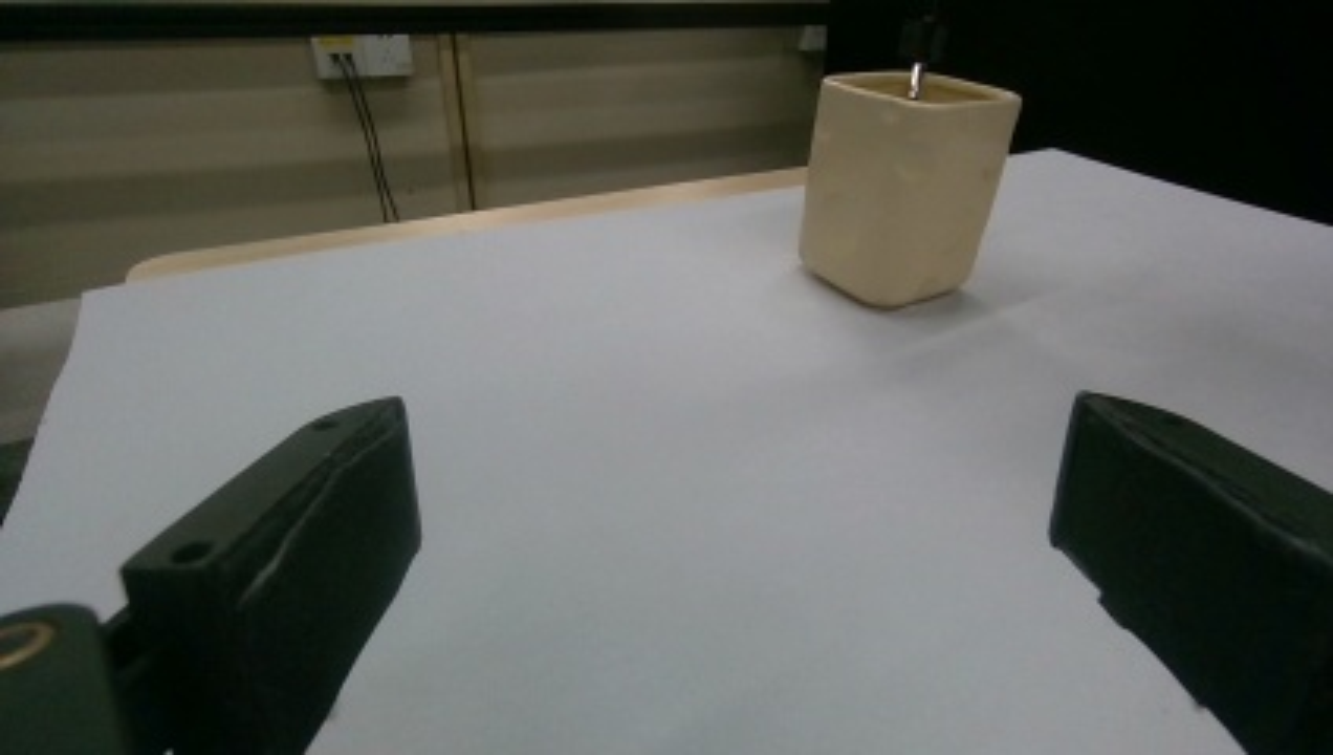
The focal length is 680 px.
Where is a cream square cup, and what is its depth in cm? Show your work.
Pixel: (910, 155)
Endpoints: (885, 307), (921, 93)
Size in the image = √((921 − 885)² + (307 − 93)²) = 217 px
True size ≈ 10.6 cm
Depth = focal length × true size ÷ size in the image = 680 × 10.6 ÷ 217 = 33.2 cm
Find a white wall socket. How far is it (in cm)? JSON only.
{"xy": [391, 61], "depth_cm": 128.6}
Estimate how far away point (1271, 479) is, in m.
0.068
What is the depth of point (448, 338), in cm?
32.7
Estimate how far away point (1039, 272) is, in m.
0.421
